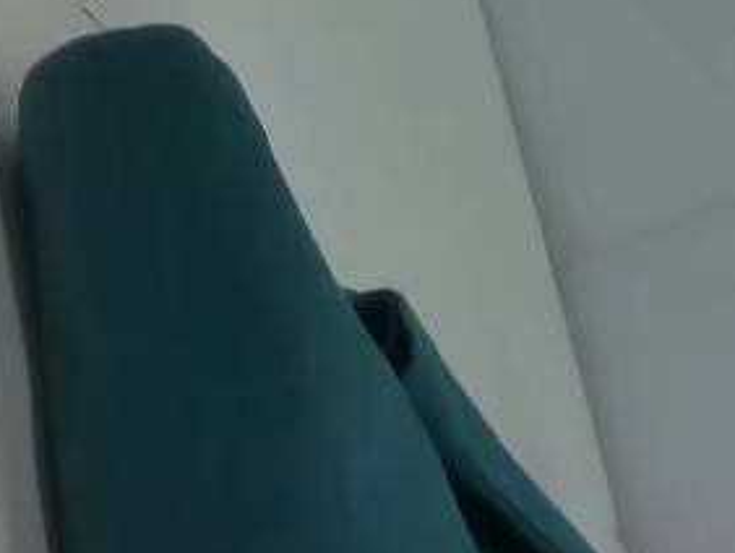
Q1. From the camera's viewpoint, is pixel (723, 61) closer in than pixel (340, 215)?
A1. Nope.

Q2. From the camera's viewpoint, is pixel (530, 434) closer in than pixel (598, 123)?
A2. Yep.

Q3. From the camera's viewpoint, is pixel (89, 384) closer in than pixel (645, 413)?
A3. Yep.

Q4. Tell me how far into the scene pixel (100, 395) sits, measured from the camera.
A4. 0.345 meters.

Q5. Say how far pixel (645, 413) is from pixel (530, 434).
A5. 0.190 meters.

